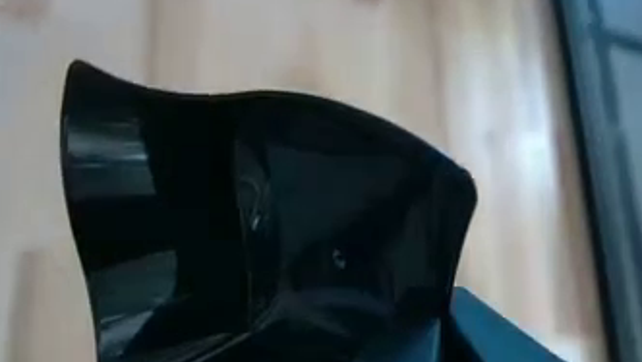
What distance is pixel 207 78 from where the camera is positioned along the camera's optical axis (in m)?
0.41

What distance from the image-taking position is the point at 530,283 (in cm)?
45.8

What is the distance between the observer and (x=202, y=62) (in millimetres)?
409

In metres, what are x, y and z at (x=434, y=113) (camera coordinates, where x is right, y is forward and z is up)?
(0.087, 0.475, 0.051)

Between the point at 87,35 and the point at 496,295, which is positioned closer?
the point at 87,35

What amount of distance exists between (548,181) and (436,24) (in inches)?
6.16

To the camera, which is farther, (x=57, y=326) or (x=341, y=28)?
(x=341, y=28)

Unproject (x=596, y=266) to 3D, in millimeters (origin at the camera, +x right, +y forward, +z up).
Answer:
(224, 488, -69)

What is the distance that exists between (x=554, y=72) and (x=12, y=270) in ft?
1.46

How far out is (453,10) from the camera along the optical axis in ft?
1.71

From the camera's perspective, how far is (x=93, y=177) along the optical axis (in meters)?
0.14

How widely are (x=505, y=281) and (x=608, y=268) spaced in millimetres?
99

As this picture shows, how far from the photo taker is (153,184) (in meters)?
0.15

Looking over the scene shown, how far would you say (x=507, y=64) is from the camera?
52.6 centimetres

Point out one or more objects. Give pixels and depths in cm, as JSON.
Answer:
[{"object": "glossy black mini plate", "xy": [260, 237], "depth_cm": 14.9}]

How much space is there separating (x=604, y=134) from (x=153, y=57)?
0.37 meters

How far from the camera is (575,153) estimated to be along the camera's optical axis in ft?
1.72

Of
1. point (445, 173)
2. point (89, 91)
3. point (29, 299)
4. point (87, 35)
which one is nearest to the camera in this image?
point (445, 173)
